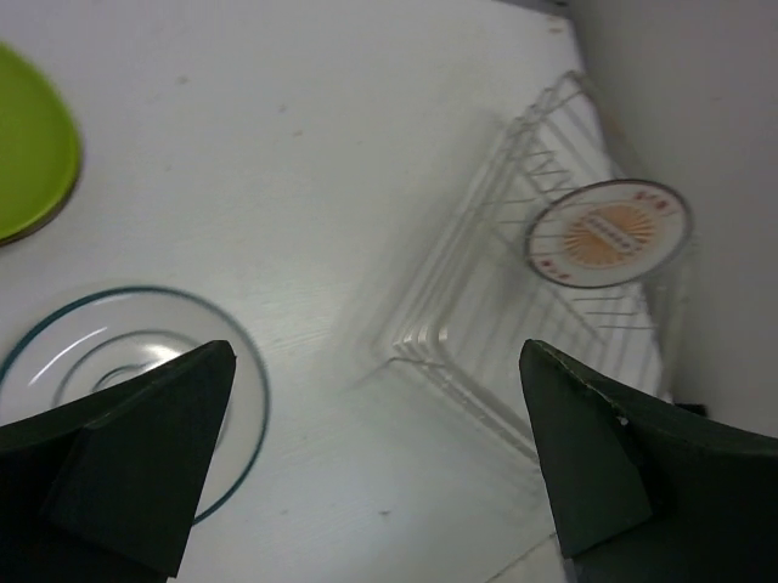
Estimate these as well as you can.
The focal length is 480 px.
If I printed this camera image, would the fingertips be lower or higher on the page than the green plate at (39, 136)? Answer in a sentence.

The fingertips are lower in the camera image.

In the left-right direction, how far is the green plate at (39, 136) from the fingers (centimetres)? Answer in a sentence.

The horizontal offset in the image from the tool tip to the green plate is 23.1 cm left.

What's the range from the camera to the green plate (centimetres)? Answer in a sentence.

The scene depth at the green plate is 31.5 cm.

